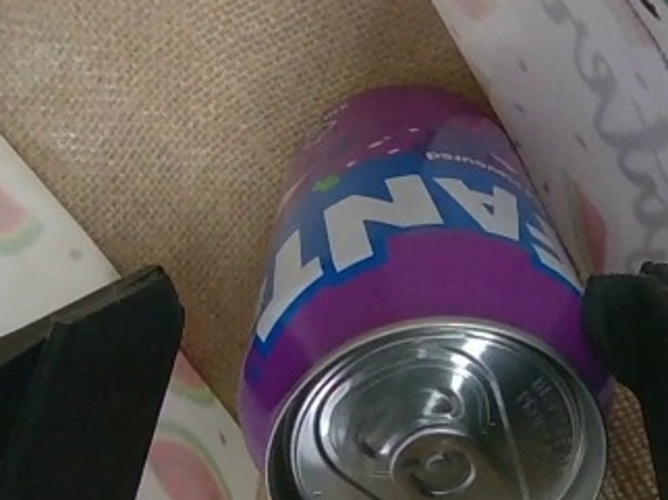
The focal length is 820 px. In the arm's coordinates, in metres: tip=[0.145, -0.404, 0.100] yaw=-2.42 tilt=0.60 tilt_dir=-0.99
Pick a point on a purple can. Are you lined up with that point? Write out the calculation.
Purple can: pixel (432, 380)
Where the gripper would land if lowered vertically: (399, 281)
Gap right in the image ≈ 0.004 m
Gap up in the image ≈ -0.003 m
Image right, in the arm's axes = (cos(yaw), sin(yaw)) = (cos(-2.42), sin(-2.42)) = (-0.751, -0.661)
Image up, in the arm's axes = (-sin(yaw), cos(yaw)) = (0.661, -0.751)
Move = gap right × image right + gap up × image up = 0.004 × (-0.751, -0.661) + (-0.003) × (0.661, -0.751) = (-0.005, 0.000) m
Target = tip + move = (0.145, -0.404) + (-0.005, 0.000) = (0.140, -0.404) m
Length of the move = √((-0.005)² + 0.000²) = 0.005 m
Lined up (within 0.02 m)? 0.005 < 0.02, so yes
